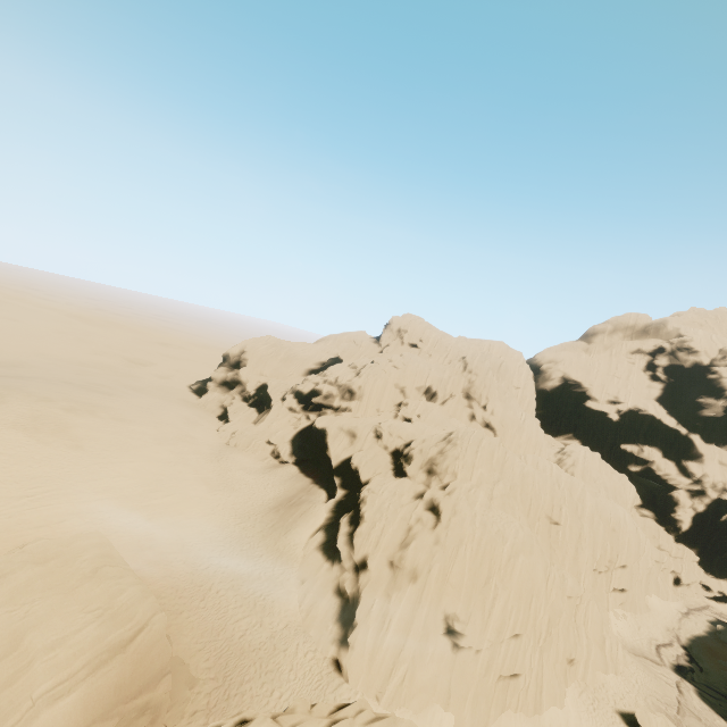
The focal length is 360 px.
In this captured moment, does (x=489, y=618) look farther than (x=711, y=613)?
No

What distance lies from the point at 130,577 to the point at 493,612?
2184 cm

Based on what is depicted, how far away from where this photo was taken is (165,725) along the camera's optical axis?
1745 cm

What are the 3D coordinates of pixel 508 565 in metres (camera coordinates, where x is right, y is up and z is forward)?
(10.28, -14.31, 25.80)

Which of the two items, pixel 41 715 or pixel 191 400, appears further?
pixel 191 400

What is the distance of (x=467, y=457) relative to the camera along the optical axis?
1342 inches

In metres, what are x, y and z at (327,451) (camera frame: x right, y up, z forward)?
(-4.41, -10.84, 44.75)

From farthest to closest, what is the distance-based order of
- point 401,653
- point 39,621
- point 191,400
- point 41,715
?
point 191,400 → point 401,653 → point 39,621 → point 41,715

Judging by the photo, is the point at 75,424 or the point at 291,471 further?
the point at 291,471

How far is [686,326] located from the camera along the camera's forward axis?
70.1 m

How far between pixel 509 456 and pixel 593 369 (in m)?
36.1

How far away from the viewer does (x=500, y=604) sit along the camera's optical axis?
79.2 ft

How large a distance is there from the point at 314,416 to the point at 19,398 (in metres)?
33.2

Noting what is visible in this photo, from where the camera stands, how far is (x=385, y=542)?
1109 inches

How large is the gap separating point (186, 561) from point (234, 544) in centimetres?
431

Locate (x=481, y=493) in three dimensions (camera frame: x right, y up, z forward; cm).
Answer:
(1031, -1141, 3188)

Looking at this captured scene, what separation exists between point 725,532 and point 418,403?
4500cm

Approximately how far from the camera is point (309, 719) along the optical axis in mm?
9984

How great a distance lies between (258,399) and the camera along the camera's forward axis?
63719 millimetres

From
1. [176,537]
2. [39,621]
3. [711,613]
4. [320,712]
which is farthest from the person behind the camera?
[711,613]

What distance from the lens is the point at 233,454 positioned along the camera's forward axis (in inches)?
1863

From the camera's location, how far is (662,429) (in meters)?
57.9

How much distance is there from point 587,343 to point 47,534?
8332cm
